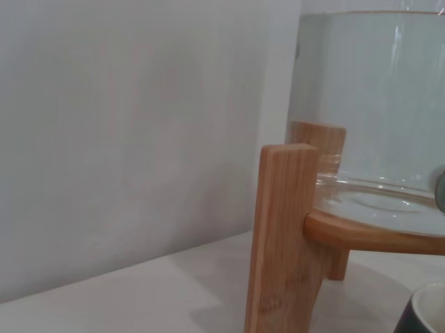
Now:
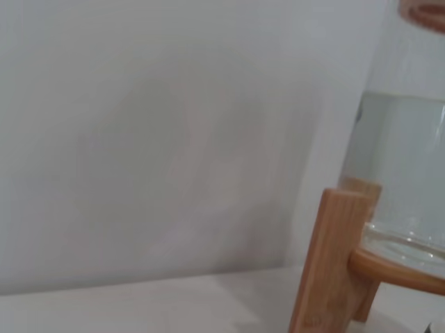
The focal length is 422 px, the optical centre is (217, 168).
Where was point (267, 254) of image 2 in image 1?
[231, 219]
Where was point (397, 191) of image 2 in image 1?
[352, 133]
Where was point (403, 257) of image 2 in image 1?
[369, 213]
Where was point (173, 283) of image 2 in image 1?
[119, 274]
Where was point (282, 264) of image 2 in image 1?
[250, 226]
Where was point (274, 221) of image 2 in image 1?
[234, 182]
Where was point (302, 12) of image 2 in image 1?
out of view
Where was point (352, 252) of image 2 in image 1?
[306, 216]
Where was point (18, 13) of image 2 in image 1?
out of view
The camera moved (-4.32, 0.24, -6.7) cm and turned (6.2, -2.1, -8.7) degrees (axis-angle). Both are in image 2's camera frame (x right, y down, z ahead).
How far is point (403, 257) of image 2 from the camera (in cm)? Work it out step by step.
Match in image 1: (369, 213)
Lens distortion: small
Without the rotation = (369, 213) rotated by (-6.2, 2.1, 8.7) degrees = (378, 285)
Shift in y = 285 - 257 = 28 px
Pixels from centre = 285 - 168 = 117 px
Depth = (focal length × move down - pixels from centre × move ahead) / shift = (422 × 0.24 - 117 × (-6.7)) / 28 = (101.28 - (-783.9)) / 28 = 885.18 / 28 = 31.6 cm
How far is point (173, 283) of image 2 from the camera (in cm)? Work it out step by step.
Match in image 1: (119, 274)
Lens distortion: small
Without the rotation = (119, 274) rotated by (-6.2, 2.1, 8.7) degrees = (114, 307)
Shift in x = 114 - 173 = -59 px
Pixels from centre = 114 - 217 = -103 px
Depth = (focal length × move right - pixels from centre × move ahead) / shift = (422 × (-4.32) - (-103) × (-6.7)) / (-59) = (-1823.04 - 690.1) / (-59) = -2513.14 / (-59) = 42.6 cm
